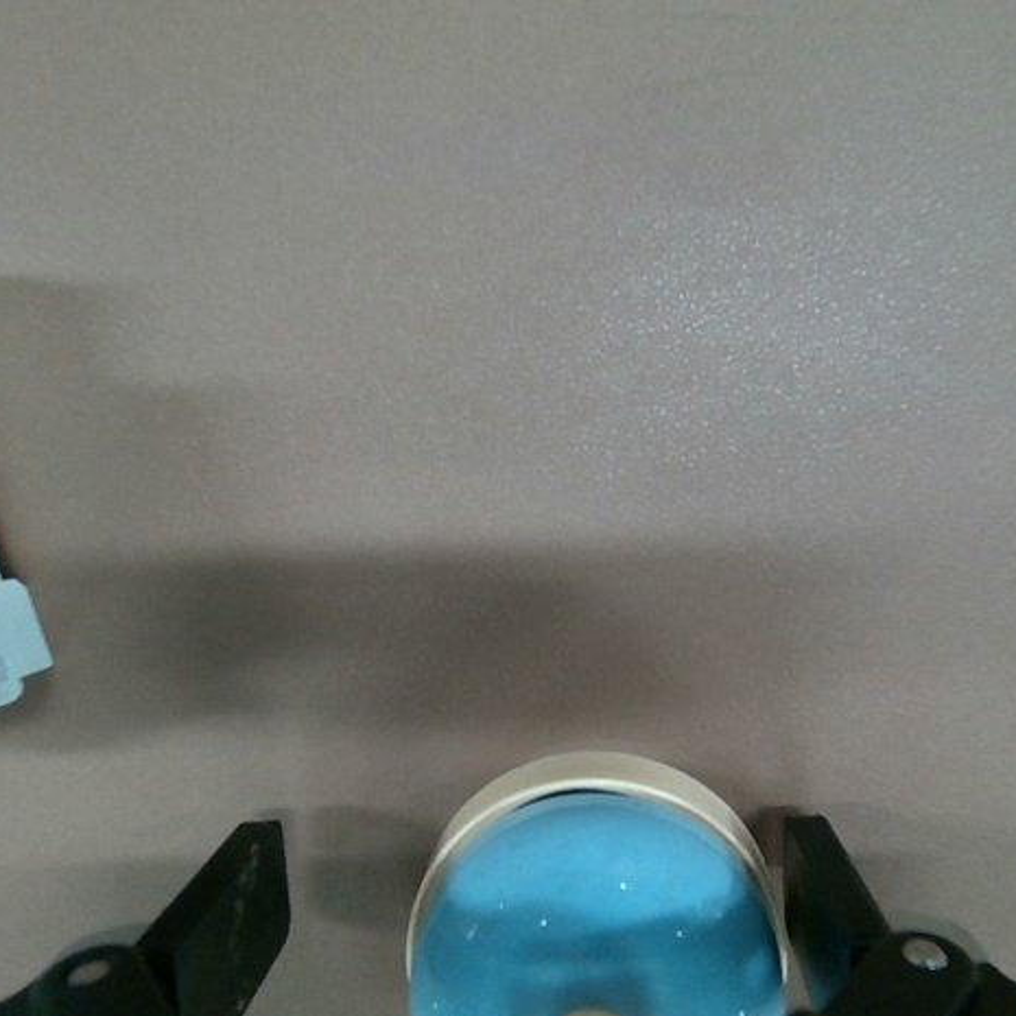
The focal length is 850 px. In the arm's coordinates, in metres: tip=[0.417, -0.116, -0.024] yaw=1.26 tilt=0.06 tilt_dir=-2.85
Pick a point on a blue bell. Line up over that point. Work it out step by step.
Blue bell: pixel (597, 918)
Spot straight below the gripper: (534, 835)
Error right in the picture ~ 0.013 m
Error up in the picture ~ 0.005 m, after correcting for the viewing angle (in raw pixels, the point is below the landing spot)
Picture right, in the arm's axes = (cos(yaw), sin(yaw)) = (cos(1.26), sin(1.26)) = (0.306, 0.952)
Picture up, in the arm's axes = (-sin(yaw), cos(yaw)) = (-0.952, 0.306)
Move = error right * picture right + error up * picture up = 0.013 * (0.306, 0.952) + 0.005 * (-0.952, 0.306) = (-0.001, 0.014) m
Target = tip + move = (0.417, -0.116) + (-0.001, 0.014) = (0.416, -0.102) m
Distance to move = sqrt((-0.001)**2 + 0.014**2) = 0.014 m
Lined up before the move (within 0.02 m)? 0.014 < 0.02, so yes
